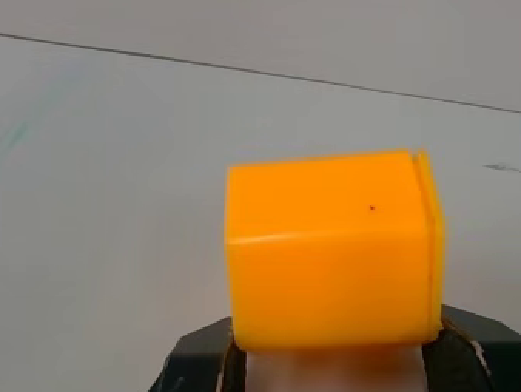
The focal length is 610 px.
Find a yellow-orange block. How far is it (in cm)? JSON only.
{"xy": [336, 236], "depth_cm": 8.0}
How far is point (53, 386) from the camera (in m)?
0.099
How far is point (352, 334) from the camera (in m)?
0.086
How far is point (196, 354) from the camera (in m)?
0.078
